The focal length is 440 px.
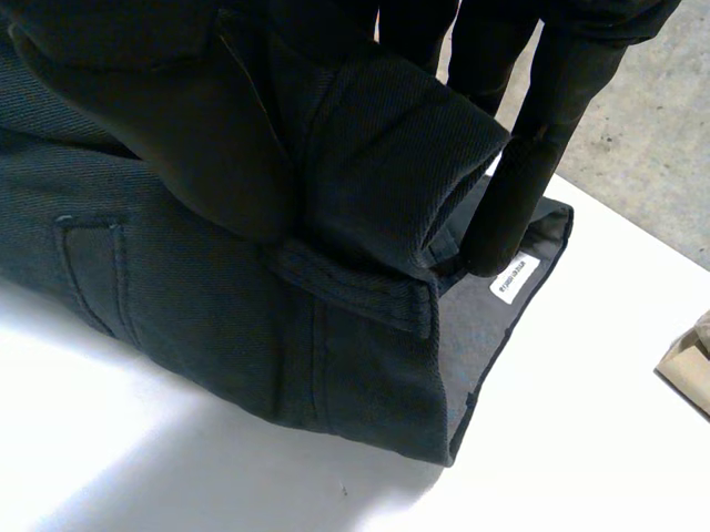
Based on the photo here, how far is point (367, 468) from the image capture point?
154 mm

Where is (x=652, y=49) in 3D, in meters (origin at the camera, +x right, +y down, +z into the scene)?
(0.392, -0.277, 0.562)

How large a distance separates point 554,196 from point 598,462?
0.42 meters

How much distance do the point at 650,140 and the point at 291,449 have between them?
2.159 feet

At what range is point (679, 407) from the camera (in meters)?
0.27

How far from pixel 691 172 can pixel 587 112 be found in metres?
0.16

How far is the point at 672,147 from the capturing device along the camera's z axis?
57.9 centimetres

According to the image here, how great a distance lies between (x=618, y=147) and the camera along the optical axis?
61.4 centimetres

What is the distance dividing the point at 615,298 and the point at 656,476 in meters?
0.18

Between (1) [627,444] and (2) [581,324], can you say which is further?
(2) [581,324]

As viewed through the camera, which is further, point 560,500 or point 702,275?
point 702,275

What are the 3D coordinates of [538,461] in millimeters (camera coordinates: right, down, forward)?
(82, 87, 189)

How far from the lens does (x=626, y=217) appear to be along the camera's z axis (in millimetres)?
633

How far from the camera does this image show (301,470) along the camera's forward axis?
144 millimetres

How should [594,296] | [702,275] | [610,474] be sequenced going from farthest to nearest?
[702,275] → [594,296] → [610,474]

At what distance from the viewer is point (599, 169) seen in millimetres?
634

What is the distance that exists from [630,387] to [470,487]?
162mm

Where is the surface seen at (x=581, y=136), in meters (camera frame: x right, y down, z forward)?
(0.337, -0.184, 0.634)

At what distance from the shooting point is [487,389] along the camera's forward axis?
211 mm

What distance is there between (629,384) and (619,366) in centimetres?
1.4

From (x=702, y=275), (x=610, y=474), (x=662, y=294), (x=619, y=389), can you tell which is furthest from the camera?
(x=702, y=275)

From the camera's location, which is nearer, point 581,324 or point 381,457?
point 381,457

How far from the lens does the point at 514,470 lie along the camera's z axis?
0.18 metres
